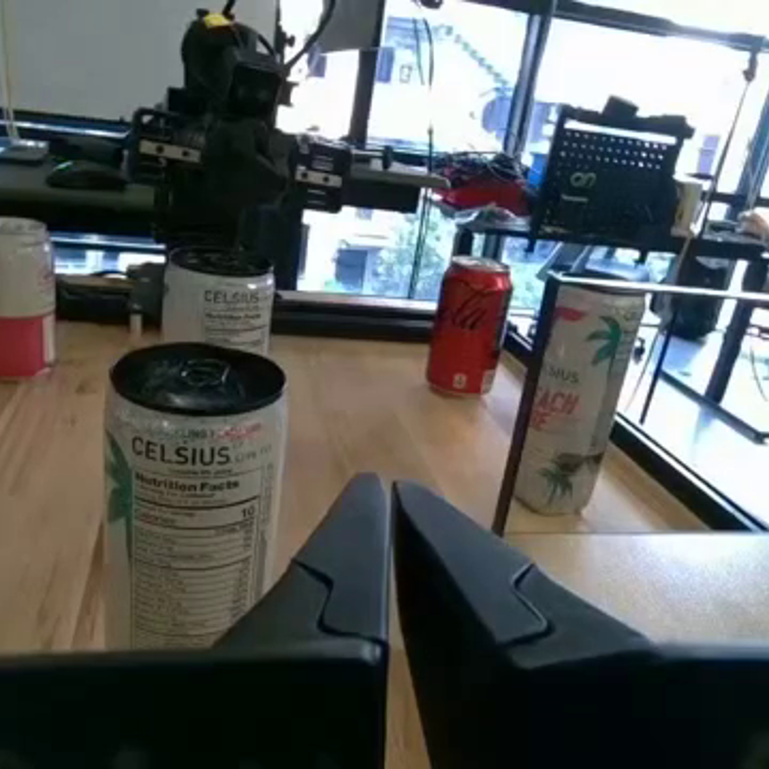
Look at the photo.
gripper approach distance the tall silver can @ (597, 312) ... 31.6 cm.
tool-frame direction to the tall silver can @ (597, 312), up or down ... Down.
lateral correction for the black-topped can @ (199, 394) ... Left.
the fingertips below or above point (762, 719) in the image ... Above.
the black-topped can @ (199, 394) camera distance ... 20.1 cm.
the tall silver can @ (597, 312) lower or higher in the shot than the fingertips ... Higher.
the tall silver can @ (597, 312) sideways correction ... 14.6 cm to the right.
